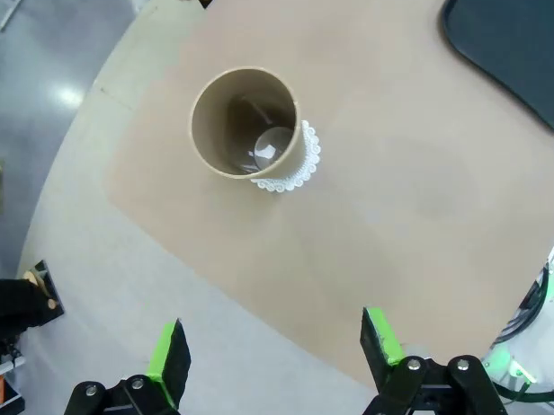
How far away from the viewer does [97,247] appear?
53.70 inches

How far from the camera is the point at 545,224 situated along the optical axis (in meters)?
0.33

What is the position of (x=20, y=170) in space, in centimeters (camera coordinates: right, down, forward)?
(-155.2, -23.2, 152.7)

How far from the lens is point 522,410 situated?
0.76 m

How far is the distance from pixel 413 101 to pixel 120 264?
136.2cm

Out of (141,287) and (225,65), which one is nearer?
(225,65)

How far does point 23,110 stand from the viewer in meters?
1.53

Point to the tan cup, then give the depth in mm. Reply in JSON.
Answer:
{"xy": [245, 123], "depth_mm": 337}

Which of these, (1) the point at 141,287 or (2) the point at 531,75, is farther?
(1) the point at 141,287

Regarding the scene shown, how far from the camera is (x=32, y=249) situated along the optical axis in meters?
1.48

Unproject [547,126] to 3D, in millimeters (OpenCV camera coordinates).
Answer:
(366, -112, 322)

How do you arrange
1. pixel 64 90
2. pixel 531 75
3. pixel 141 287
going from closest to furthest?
pixel 531 75
pixel 141 287
pixel 64 90

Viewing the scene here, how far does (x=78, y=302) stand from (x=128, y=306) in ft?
1.11

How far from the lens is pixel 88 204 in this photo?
1375mm

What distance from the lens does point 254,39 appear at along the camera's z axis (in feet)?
1.28

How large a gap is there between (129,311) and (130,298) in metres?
0.06

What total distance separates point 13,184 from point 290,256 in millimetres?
2017

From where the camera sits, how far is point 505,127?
1.102ft
